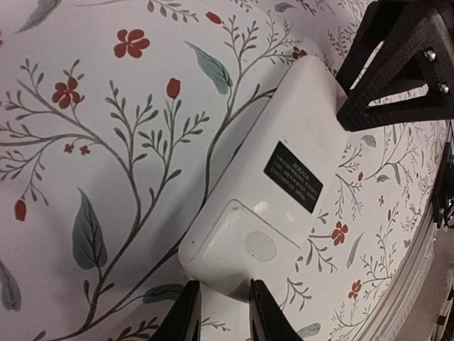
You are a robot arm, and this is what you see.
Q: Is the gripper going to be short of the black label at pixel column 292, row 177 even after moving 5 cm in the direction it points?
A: No.
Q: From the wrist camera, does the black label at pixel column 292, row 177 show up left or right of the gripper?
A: Right.
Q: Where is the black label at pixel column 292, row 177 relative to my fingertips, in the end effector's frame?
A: 3.0 cm right, 3.8 cm up and 3.3 cm forward.
